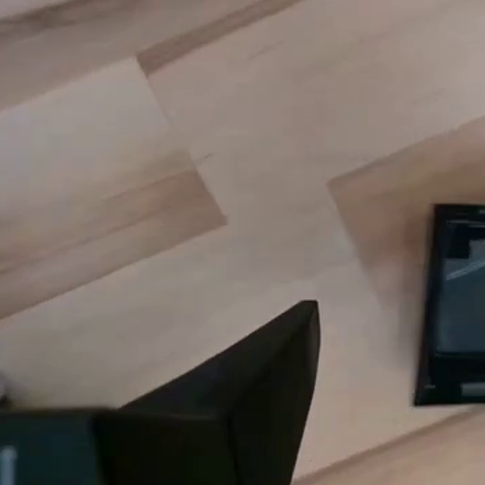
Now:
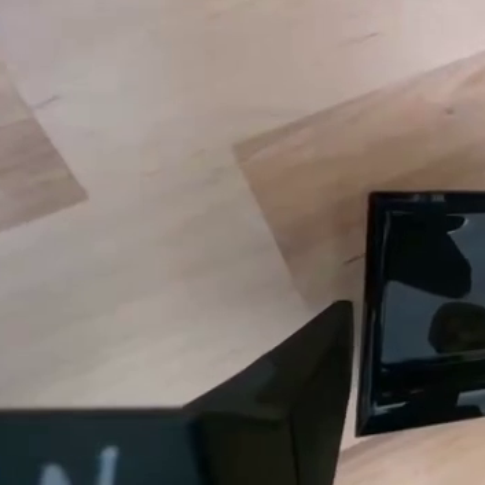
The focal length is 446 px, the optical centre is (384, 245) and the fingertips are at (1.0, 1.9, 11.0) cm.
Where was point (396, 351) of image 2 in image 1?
[450, 341]
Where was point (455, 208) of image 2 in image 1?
out of view
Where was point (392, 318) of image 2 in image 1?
[448, 313]
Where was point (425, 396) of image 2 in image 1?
[472, 380]
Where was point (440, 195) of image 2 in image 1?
out of view
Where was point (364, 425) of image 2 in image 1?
[421, 397]
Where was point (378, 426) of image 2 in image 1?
[432, 399]
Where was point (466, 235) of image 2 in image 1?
out of view
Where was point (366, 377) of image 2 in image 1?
[423, 362]
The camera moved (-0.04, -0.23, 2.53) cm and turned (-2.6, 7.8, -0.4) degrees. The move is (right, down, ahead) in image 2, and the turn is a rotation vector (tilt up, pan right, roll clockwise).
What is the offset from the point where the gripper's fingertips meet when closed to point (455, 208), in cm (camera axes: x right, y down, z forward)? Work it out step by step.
Match in image 1: out of view, so can't triangulate
Estimated depth ≈ 9.1 cm
Right of the camera = (x - centre x) × depth / focal length = (455 - 384) × 9.1 / 446 = 1.4 cm
Down from the camera = (y - centre y) × depth / focal length = (208 - 245) × 9.1 / 446 = -0.8 cm
From the fingertips = (right, down, depth) - fingertips = (1.4, -0.8, 9.1) - (1.0, 1.9, 11.0) = (0.4, -2.7, -1.9) cm
Between the fingers? no
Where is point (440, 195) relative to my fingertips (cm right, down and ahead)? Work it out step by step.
Match in image 1: out of view, so can't triangulate
Estimated depth ≈ 9.0 cm
Right of the camera = (x - centre x) × depth / focal length = (440 - 384) × 9.0 / 446 = 1.1 cm
Down from the camera = (y - centre y) × depth / focal length = (195 - 245) × 9.0 / 446 = -1.0 cm
From the fingertips = (right, down, depth) - fingertips = (1.1, -1.0, 9.0) - (1.0, 1.9, 11.0) = (0.1, -2.9, -2.0) cm
Between the fingers? no
